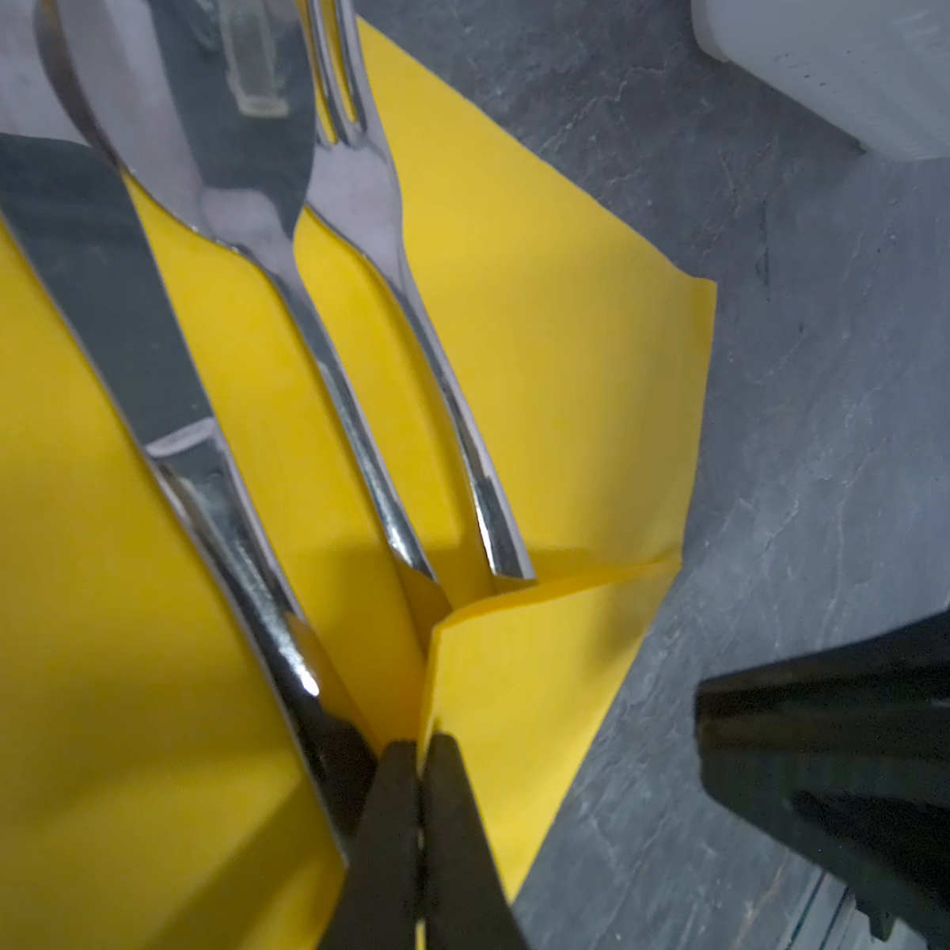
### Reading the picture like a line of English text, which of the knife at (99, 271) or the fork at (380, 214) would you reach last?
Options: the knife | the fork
the fork

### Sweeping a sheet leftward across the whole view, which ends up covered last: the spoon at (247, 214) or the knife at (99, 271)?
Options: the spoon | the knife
the knife

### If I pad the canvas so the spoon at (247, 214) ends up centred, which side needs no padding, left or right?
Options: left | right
right

